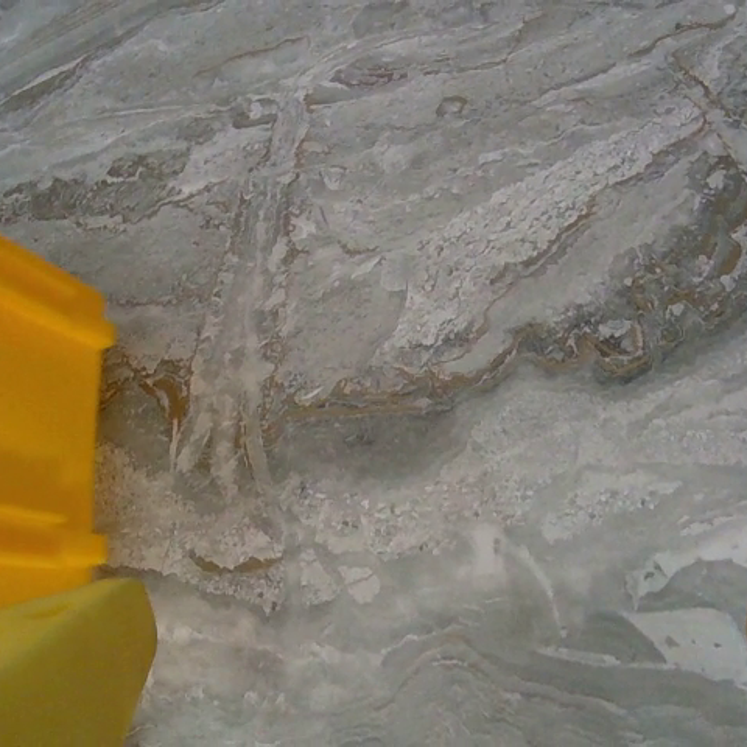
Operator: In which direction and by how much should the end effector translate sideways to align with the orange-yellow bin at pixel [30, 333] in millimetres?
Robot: 151 mm left
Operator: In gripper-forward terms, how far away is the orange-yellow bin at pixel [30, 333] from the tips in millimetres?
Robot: 134 mm
